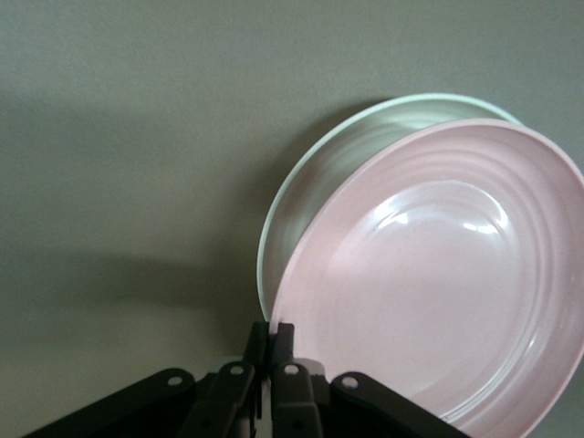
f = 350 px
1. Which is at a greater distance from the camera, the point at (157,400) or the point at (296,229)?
point at (296,229)
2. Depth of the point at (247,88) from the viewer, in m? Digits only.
0.192
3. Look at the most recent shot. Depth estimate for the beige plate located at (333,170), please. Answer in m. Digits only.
0.201
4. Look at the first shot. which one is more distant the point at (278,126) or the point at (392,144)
point at (278,126)
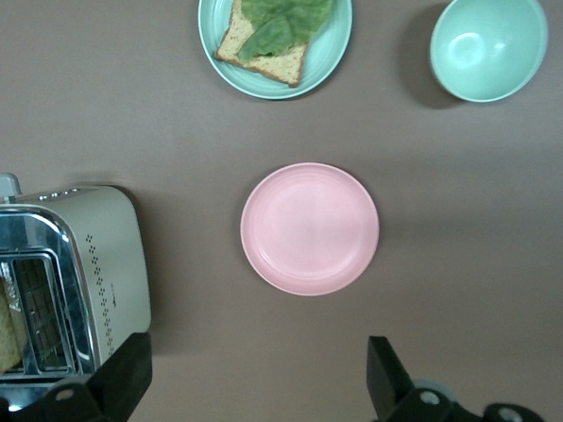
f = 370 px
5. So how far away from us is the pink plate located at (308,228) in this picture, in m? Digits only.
0.554
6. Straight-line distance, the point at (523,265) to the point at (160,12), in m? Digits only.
0.644
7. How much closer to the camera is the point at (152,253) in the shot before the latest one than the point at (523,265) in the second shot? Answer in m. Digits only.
0.345
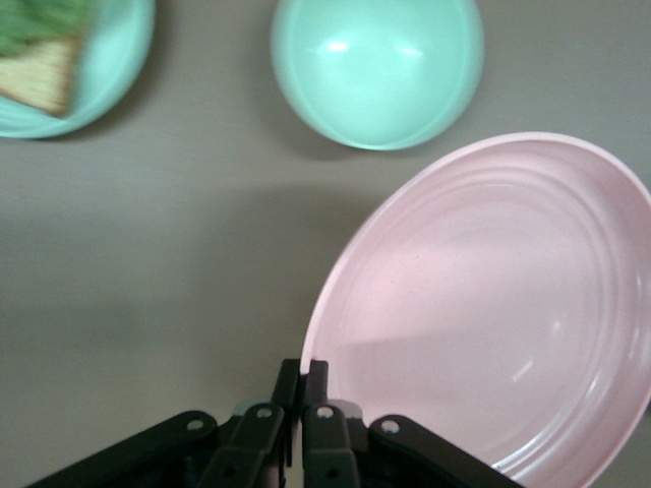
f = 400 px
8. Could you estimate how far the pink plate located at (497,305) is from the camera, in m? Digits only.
0.190
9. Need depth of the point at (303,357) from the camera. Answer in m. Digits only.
0.149
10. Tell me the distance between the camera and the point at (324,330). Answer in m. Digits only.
0.162
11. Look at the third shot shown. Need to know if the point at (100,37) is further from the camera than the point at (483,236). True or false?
true
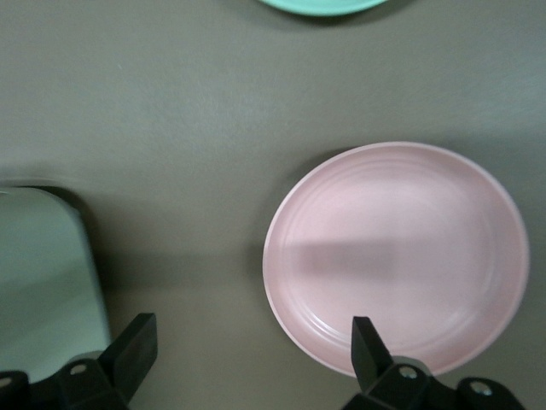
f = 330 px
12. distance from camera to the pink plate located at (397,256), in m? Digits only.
0.280
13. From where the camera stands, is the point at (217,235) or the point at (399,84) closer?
point at (399,84)
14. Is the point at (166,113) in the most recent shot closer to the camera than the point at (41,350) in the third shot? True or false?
true
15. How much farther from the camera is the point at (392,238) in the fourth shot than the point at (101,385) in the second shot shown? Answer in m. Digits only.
0.163
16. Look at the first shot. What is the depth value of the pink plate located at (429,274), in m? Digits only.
0.196
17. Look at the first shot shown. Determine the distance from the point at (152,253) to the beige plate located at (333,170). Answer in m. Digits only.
0.116
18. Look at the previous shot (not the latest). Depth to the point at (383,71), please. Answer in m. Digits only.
0.311
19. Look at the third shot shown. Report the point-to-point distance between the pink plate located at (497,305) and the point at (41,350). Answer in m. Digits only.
0.363
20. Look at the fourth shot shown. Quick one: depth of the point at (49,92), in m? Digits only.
0.278
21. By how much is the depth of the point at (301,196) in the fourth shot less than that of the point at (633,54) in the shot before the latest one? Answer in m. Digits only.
0.065
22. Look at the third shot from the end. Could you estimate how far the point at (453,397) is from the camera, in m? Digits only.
0.600
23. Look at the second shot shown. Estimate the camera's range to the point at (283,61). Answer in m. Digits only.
0.484
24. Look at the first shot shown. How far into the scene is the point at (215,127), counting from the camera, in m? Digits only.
0.194
